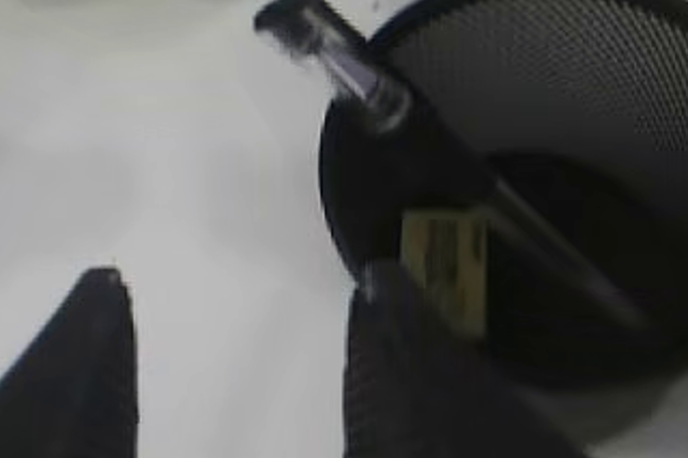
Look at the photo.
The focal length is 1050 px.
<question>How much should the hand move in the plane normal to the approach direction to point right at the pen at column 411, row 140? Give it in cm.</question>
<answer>3.7 centimeters to the right and 2.4 centimeters down</answer>
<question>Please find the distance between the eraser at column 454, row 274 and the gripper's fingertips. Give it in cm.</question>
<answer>about 14.8 centimeters</answer>
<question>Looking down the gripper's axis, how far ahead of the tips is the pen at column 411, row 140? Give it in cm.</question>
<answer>about 8.3 centimeters</answer>
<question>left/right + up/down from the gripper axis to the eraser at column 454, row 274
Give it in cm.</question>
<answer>5.6 centimeters to the right and 7.7 centimeters down</answer>
